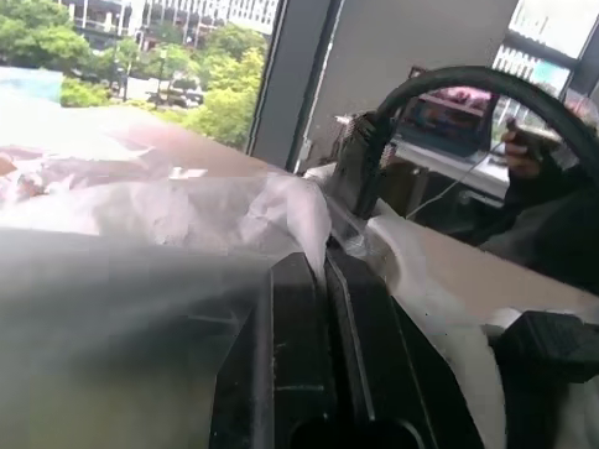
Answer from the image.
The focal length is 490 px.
[request] Which of point x=386, y=364 and point x=530, y=223 is at the front, depth-wise?
[reply] Looks like point x=386, y=364.
[request] How far does point x=587, y=419 lie from the point of view of this shot in m?
[reply] Around 0.148 m.
[request] which one closer to camera, point x=328, y=283 or point x=399, y=272?
[reply] Point x=328, y=283 is the nearer one.
[request] Please verify whether the lens is less than 0.1 m from point x=332, y=393. Answer yes or no.
[reply] yes
[request] Depth to point x=469, y=327, please. Measure in m.
[reply] It's roughly 0.106 m from the lens.
[request] Calculate the distance from point x=386, y=364 to point x=399, y=272. Measure in m.
[reply] Around 0.042 m, point to point.
[request] Roughly how far is point x=328, y=283 from point x=469, y=327 in the actual scene in m?
[reply] I'd say 0.040 m.
